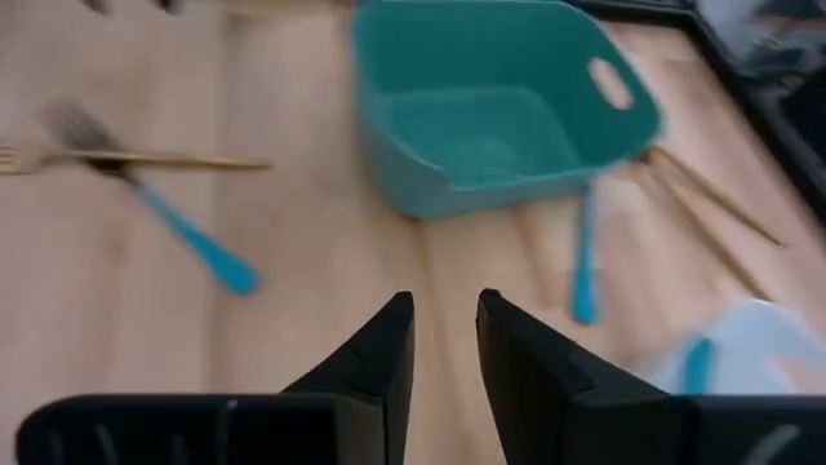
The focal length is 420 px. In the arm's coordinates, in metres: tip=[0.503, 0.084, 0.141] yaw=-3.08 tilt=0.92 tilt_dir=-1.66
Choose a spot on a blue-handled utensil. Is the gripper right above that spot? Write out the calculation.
Blue-handled utensil: pixel (79, 129)
Spot straight below the gripper: (380, 404)
Error right in the image ≈ -0.208 m
Error up in the image ≈ 0.160 m
Image right, in the arm's axes = (cos(yaw), sin(yaw)) = (cos(-3.08), sin(-3.08)) = (-0.998, -0.062)
Image up, in the arm's axes = (-sin(yaw), cos(yaw)) = (0.062, -0.998)
Move = error right * image right + error up * image up = -0.208 * (-0.998, -0.062) + 0.160 * (0.062, -0.998) = (0.218, -0.147) m
Target = tip + move = (0.503, 0.084) + (0.218, -0.147) = (0.721, -0.063) m
Distance to move = sqrt(0.218^2 + (-0.147)^2) = 0.263 m
Lined up (within 0.02 m)? 0.263 >= 0.02, so no
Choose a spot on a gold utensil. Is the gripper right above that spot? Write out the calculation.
Gold utensil: pixel (21, 160)
Spot straight below the gripper: (380, 404)
Error right in the image ≈ -0.228 m
Error up in the image ≈ 0.130 m
Image right, in the arm's axes = (cos(yaw), sin(yaw)) = (cos(-3.08), sin(-3.08)) = (-0.998, -0.062)
Image up, in the arm's axes = (-sin(yaw), cos(yaw)) = (0.062, -0.998)
Move = error right * image right + error up * image up = -0.228 * (-0.998, -0.062) + 0.130 * (0.062, -0.998) = (0.236, -0.116) m
Target = tip + move = (0.503, 0.084) + (0.236, -0.116) = (0.739, -0.032) m
Distance to move = sqrt(0.236^2 + (-0.116)^2) = 0.263 m
Lined up (within 0.02 m)? 0.263 >= 0.02, so no
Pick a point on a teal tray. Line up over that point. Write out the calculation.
Teal tray: pixel (494, 124)
Spot straight below the gripper: (380, 404)
Error right in the image ≈ 0.088 m
Error up in the image ≈ 0.225 m
Image right, in the arm's axes = (cos(yaw), sin(yaw)) = (cos(-3.08), sin(-3.08)) = (-0.998, -0.062)
Image up, in the arm's axes = (-sin(yaw), cos(yaw)) = (0.062, -0.998)
Move = error right * image right + error up * image up = 0.088 * (-0.998, -0.062) + 0.225 * (0.062, -0.998) = (-0.074, -0.230) m
Target = tip + move = (0.503, 0.084) + (-0.074, -0.230) = (0.429, -0.146) m
Distance to move = sqrt((-0.074)^2 + (-0.230)^2) = 0.242 m
Lined up before moving (within 0.02 m)? 0.242 >= 0.02, so no
